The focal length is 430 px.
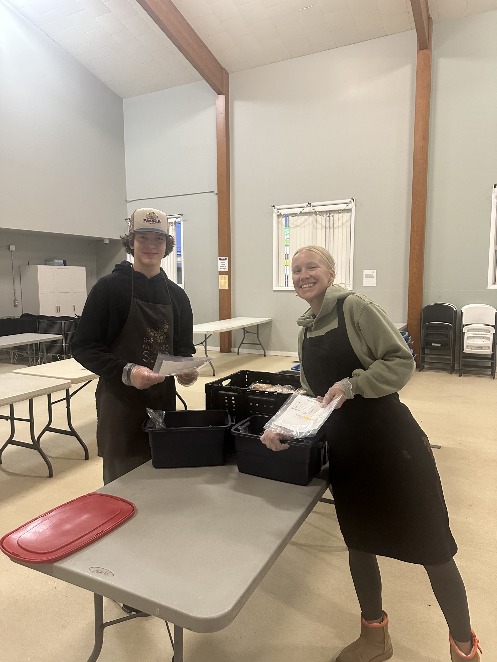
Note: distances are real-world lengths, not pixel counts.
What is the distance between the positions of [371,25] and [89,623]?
7933 millimetres

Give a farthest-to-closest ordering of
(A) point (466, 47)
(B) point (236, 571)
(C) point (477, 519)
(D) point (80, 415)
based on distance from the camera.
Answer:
(A) point (466, 47)
(D) point (80, 415)
(C) point (477, 519)
(B) point (236, 571)

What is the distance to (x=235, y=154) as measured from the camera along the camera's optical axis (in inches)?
316

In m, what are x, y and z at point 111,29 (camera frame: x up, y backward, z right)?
(5.02, -7.16, -2.28)

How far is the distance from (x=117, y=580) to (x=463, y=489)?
8.82ft

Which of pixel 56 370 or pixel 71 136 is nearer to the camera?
pixel 56 370

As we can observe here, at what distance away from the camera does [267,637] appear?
170 cm

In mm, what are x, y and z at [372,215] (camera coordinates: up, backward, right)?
(1890, -7020, 2030)

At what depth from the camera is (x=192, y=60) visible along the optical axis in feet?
23.0

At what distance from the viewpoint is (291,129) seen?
7512mm

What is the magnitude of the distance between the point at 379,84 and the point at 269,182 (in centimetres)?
230

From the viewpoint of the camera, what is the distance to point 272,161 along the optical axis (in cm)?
773

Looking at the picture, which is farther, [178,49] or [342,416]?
[178,49]

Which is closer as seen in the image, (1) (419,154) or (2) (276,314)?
(1) (419,154)

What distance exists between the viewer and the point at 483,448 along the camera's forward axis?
362cm

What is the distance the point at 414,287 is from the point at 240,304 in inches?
125

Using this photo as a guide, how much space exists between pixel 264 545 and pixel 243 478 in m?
0.39

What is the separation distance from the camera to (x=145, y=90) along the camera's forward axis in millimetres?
8703

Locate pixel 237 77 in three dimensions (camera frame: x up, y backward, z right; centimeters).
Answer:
(464, -787, -21)

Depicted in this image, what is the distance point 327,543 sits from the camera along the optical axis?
2348 mm

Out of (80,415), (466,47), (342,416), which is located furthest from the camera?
(466,47)

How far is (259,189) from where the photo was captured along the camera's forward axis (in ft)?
25.9

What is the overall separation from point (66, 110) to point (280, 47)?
4004 millimetres
